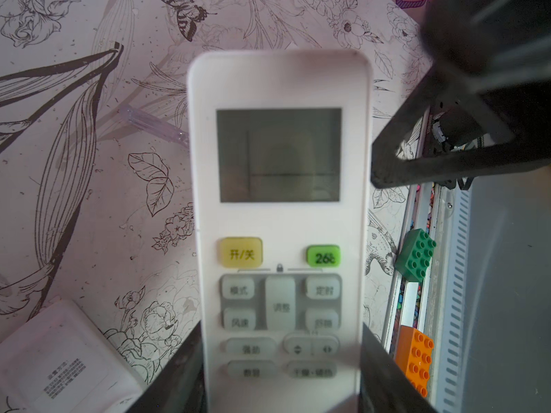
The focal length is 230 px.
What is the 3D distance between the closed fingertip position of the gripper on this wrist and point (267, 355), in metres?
0.018

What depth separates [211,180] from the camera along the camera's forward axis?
7.0cm

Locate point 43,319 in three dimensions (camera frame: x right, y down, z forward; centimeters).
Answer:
(-17.6, 8.0, 18.1)

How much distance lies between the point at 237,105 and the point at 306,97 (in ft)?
0.065

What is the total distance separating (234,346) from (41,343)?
19.5cm

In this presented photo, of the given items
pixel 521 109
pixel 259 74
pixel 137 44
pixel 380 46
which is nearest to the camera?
pixel 259 74

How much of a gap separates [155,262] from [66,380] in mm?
95

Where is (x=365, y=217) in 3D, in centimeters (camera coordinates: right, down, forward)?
(2.7, 0.3, 7.1)

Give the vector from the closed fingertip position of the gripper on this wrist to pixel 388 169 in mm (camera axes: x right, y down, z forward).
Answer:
(48, -64, 4)

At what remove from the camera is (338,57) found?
6.3 cm

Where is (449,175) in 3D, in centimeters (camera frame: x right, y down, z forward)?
(7.4, -1.2, 9.7)

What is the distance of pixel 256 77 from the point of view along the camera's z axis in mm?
65

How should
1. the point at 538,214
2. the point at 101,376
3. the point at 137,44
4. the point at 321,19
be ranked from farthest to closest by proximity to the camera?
the point at 538,214 → the point at 321,19 → the point at 137,44 → the point at 101,376

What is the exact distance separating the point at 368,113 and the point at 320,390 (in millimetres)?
86

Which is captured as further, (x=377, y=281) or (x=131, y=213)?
(x=377, y=281)

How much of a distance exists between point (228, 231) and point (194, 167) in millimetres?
21

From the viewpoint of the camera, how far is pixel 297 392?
80mm

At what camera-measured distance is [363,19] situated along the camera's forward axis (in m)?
0.437

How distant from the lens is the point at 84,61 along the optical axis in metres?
0.251

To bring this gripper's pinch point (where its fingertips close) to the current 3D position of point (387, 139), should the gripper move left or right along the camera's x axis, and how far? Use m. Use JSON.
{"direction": "right", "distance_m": 0.048}

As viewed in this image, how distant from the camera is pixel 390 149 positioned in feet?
0.330

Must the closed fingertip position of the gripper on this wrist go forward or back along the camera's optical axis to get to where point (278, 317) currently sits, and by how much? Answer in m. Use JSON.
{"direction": "back", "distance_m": 0.020}

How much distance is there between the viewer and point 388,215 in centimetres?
33.8

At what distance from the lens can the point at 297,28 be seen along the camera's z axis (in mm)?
370

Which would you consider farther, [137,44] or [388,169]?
[137,44]

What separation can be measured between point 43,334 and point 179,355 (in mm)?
182

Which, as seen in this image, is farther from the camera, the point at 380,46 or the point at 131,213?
the point at 380,46
